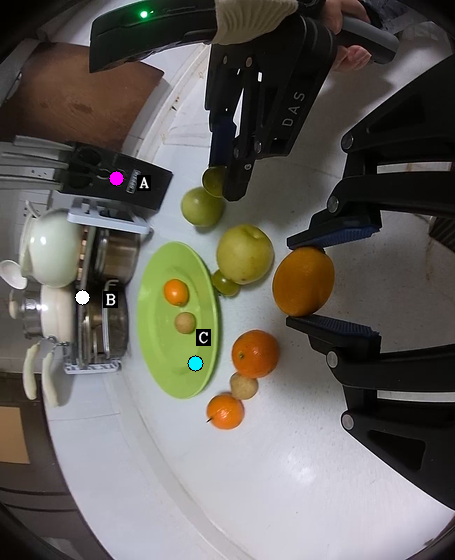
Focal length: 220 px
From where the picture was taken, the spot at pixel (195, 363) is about 9.9 inches away.
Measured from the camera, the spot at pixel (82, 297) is 13.3 inches away.
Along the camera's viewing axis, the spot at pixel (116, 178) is 11.7 inches out.
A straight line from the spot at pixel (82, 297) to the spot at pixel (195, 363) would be 10.7 inches long.
